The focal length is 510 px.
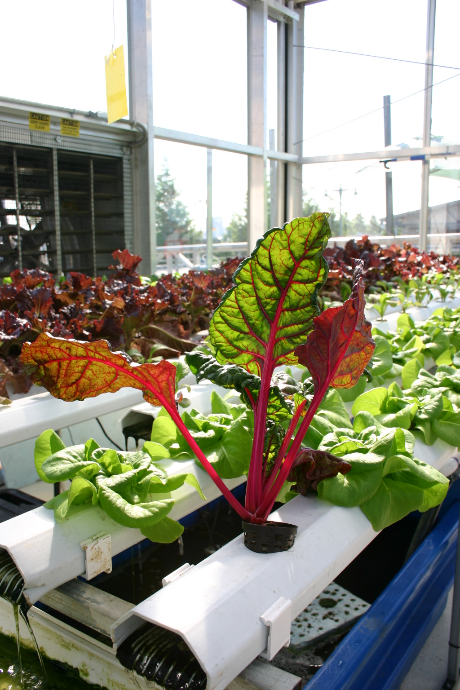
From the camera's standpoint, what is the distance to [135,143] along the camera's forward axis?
4223 mm

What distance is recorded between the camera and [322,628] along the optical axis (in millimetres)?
1133

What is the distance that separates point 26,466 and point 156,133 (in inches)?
145

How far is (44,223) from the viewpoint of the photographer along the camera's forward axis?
3541mm

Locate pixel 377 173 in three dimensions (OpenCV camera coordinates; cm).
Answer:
(205, -238, 704)

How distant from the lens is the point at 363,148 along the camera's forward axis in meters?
6.99

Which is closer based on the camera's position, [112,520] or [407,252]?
[112,520]

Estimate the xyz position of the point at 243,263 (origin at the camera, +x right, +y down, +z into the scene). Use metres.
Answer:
(0.02, -0.10, 0.61)

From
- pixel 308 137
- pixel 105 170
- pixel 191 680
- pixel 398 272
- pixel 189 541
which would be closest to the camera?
pixel 191 680

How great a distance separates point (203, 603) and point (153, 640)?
6 centimetres

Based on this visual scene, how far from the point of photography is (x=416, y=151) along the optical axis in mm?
6516

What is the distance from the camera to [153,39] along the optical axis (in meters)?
4.85

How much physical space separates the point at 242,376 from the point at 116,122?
12.6 ft

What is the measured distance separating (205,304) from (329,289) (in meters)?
1.02

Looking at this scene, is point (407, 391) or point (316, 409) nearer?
point (316, 409)

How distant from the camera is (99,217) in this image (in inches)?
157

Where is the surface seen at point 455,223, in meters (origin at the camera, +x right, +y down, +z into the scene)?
(3.06, -1.66, 6.87)

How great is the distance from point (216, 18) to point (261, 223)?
7.72 ft

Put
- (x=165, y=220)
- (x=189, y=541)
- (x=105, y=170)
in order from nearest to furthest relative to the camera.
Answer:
1. (x=189, y=541)
2. (x=105, y=170)
3. (x=165, y=220)

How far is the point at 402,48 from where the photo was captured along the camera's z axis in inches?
256

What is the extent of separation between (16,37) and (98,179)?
41.8 inches

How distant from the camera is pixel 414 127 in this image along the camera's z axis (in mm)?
6590

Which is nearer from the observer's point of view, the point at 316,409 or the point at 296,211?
the point at 316,409
